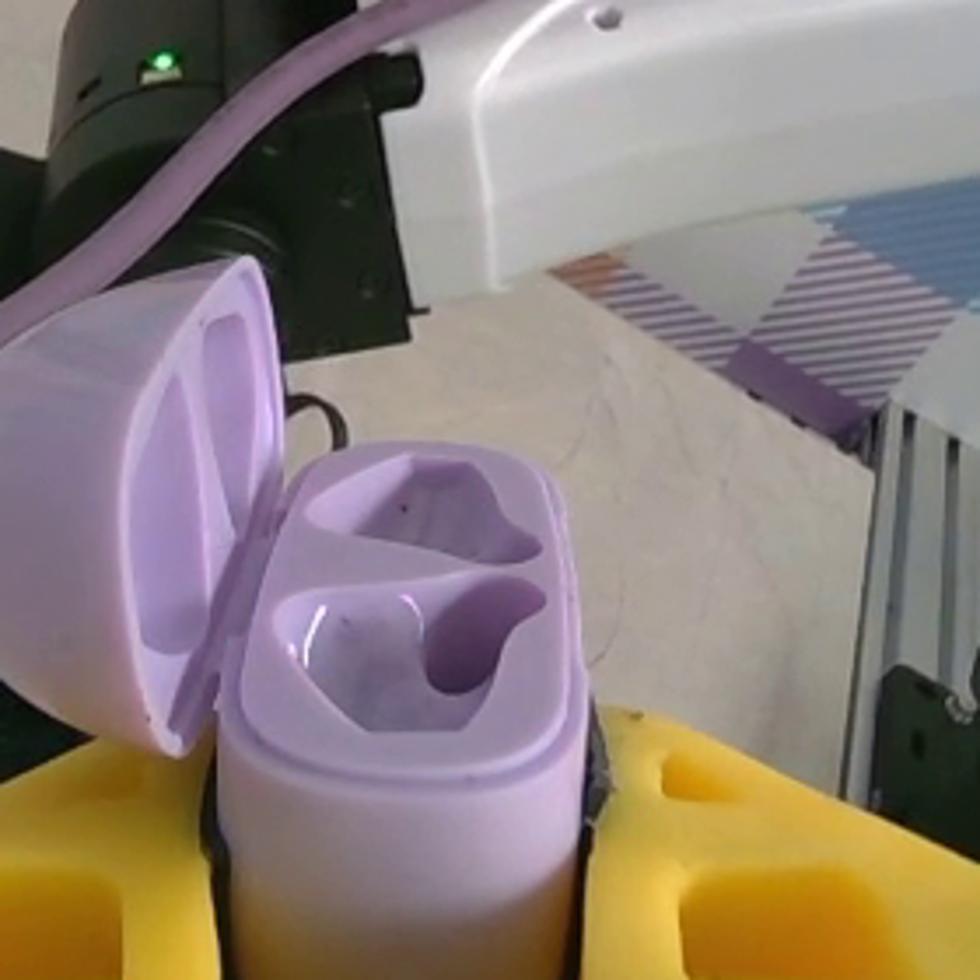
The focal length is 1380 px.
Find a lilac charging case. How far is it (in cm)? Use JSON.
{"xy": [369, 617], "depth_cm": 8.0}
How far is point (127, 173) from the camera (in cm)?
23.3
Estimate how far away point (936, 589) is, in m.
0.705
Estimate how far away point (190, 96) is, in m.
0.237
